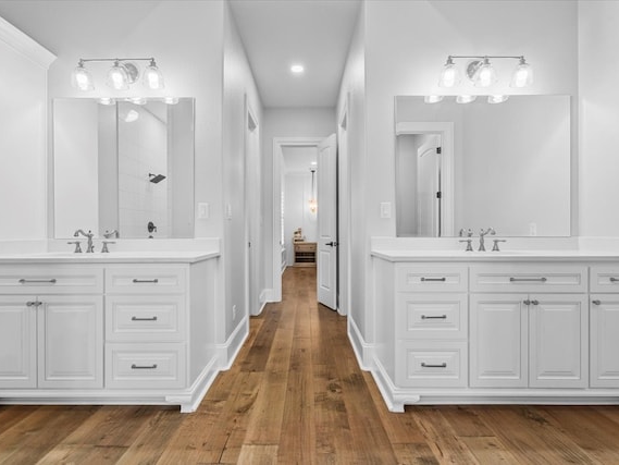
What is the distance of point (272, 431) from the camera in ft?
6.72

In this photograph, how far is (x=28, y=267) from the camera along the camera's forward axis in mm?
2293

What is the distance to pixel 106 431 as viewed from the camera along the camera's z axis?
2036 millimetres

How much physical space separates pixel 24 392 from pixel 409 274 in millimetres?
2199

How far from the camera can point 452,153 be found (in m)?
3.07

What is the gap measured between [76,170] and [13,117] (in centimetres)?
50

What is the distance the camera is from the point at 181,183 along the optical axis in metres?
2.99

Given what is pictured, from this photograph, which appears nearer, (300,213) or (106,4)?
(106,4)

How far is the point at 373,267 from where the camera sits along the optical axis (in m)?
2.99

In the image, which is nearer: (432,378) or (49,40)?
(432,378)

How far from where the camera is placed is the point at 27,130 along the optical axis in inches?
110

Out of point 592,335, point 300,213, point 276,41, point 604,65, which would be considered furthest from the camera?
point 300,213

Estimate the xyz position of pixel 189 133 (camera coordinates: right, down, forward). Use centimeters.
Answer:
(-85, -70, 298)

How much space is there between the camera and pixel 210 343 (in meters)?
2.85

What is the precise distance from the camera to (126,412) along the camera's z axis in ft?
7.40

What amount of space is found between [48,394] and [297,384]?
141 cm

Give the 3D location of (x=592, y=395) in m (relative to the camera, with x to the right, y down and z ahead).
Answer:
(1.54, 0.89, 2.33)

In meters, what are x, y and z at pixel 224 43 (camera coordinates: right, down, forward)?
(-0.61, -1.35, 3.01)

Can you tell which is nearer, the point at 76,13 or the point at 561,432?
the point at 561,432

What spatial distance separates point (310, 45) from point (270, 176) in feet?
6.77

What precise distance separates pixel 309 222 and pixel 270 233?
19.6 ft

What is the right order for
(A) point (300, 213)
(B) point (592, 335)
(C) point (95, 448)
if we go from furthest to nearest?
(A) point (300, 213) → (B) point (592, 335) → (C) point (95, 448)

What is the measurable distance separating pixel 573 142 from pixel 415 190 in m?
1.18
